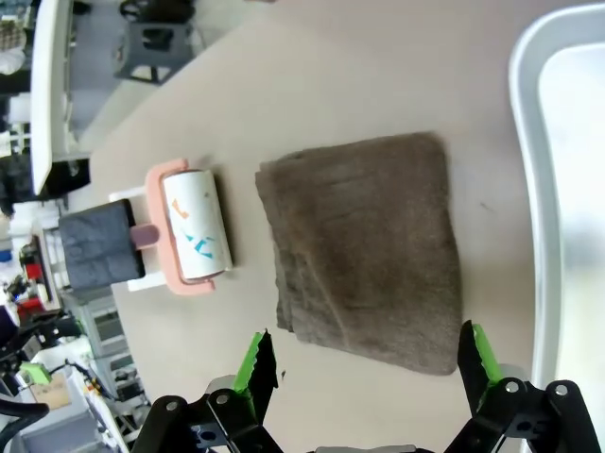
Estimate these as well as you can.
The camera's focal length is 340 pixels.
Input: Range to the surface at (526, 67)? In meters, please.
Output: 0.140
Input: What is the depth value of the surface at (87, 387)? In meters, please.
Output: 1.806
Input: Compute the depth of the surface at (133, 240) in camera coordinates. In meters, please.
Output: 0.313
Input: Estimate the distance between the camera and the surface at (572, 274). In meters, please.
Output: 0.157
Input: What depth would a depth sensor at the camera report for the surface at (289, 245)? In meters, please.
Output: 0.283
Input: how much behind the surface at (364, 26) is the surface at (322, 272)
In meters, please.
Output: 0.051
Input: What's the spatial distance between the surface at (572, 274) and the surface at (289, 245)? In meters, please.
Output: 0.211
